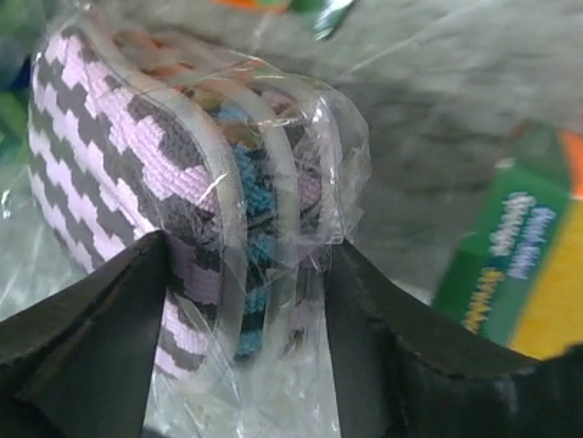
Question: How far is it from the spot at (467, 129) over to the spot at (134, 168)? Use mm.
Answer: 116 millimetres

Question: If you stretched a string from the spot at (35, 431) straight to the spot at (140, 282), how long would it be? Use mm.
Answer: 49 millimetres

Question: Looking at this photo, what's the depth of the spot at (7, 369)? Use mm.
Answer: 61 millimetres

Question: Is the spot at (141, 349) in excess of 200 millimetres from the lens? True or false?
Answer: False

